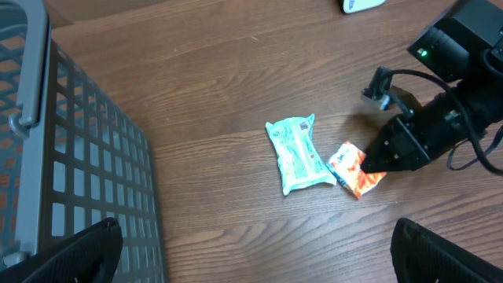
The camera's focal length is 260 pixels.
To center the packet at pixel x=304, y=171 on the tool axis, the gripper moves 8.0 centimetres right and 14.1 centimetres down.
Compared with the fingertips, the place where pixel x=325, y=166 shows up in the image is higher.
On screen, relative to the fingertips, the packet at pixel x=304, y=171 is higher.
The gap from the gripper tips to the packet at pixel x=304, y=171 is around 30.7 centimetres.
